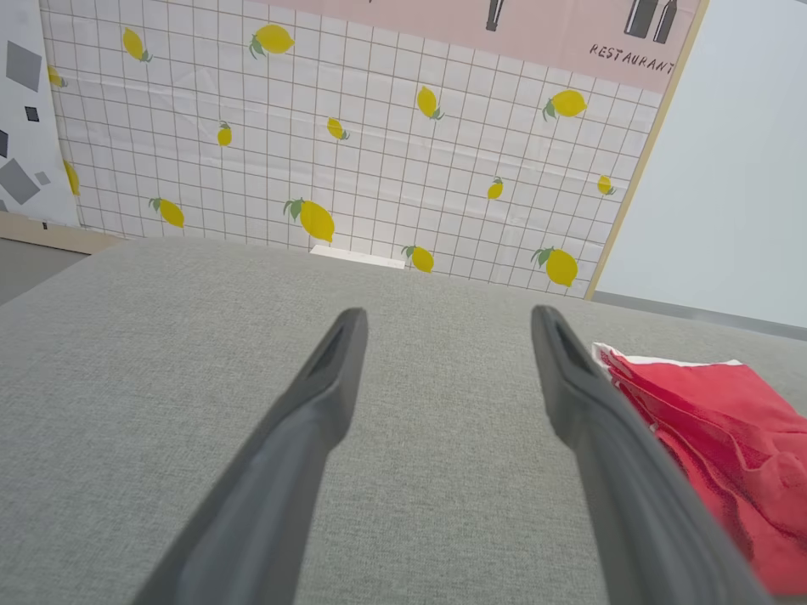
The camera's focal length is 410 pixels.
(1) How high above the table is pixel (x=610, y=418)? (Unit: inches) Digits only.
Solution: 6.2
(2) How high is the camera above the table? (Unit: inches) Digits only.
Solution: 8.1
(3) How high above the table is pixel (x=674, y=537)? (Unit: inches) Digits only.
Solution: 6.2
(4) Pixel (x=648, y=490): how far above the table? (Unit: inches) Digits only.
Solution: 6.2
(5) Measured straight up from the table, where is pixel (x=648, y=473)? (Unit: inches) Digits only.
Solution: 6.2
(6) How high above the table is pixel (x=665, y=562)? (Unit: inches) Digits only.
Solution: 6.1
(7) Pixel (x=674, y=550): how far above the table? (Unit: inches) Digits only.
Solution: 6.2
